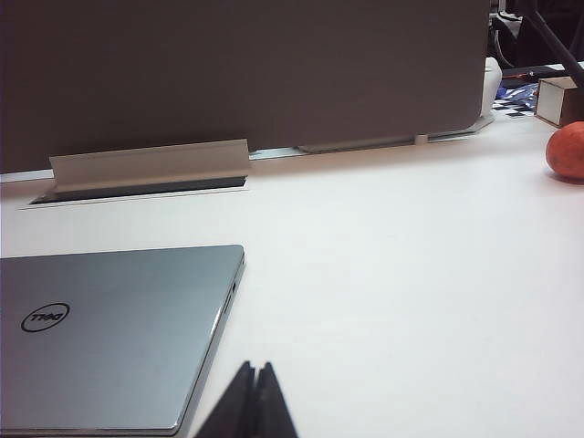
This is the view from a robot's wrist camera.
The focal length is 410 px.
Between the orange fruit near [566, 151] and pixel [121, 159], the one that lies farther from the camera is pixel [121, 159].
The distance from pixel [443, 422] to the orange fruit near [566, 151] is 43.6 cm.
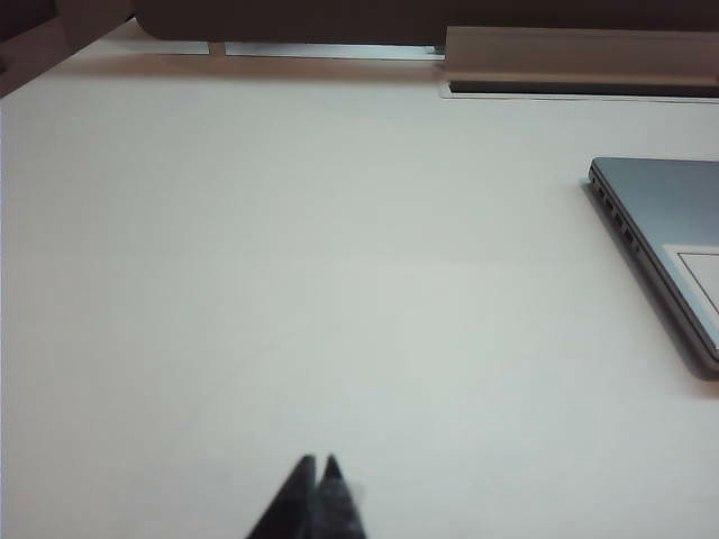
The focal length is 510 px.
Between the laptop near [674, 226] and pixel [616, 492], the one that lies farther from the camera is the laptop near [674, 226].
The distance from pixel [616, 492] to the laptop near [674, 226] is 21.0 cm.
